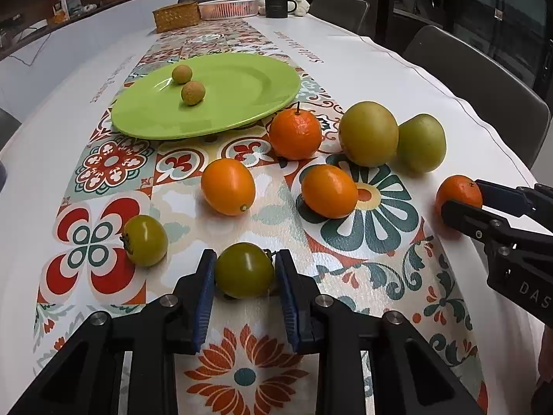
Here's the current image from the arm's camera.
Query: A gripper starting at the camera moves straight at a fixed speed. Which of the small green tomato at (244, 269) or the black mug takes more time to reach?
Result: The black mug.
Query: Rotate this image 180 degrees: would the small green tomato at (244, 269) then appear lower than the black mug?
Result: No.
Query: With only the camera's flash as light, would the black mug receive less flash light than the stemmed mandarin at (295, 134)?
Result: Yes.
